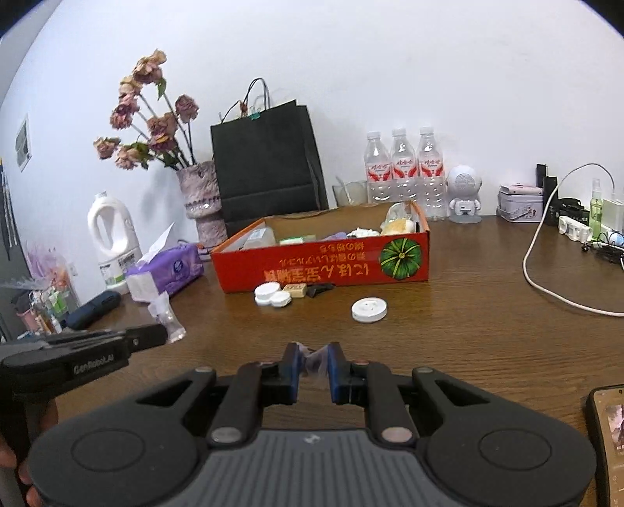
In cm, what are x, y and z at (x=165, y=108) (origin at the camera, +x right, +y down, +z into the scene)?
(-48.6, -56.9, 73.8)

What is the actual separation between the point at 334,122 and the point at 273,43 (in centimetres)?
29.7

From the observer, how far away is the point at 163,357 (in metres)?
0.323

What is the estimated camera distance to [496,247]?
0.443 meters

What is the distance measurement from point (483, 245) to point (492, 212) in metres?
0.252

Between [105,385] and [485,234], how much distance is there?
68.7 cm

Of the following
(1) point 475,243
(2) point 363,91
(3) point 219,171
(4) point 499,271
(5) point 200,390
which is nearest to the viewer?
(5) point 200,390

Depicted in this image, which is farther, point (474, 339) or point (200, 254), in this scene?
point (200, 254)

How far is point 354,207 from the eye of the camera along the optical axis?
57.8cm

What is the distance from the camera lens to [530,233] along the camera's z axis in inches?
18.66

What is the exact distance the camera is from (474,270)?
0.383 m

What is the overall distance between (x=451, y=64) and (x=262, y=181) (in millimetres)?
560

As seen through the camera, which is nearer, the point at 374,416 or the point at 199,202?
the point at 374,416

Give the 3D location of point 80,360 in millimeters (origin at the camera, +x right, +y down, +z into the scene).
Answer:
(-119, 41, 109)

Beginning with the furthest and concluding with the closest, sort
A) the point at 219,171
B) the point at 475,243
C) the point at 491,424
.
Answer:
the point at 219,171, the point at 475,243, the point at 491,424

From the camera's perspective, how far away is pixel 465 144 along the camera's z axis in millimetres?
578

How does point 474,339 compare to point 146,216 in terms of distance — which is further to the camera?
point 146,216

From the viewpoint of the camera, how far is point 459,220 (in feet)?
1.989

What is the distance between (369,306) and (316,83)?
605 millimetres

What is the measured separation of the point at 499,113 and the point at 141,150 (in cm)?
94.2

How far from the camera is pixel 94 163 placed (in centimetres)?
93.4

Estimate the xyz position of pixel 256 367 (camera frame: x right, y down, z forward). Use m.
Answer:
(-0.020, 0.029, 0.096)

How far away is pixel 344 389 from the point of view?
9.3 cm
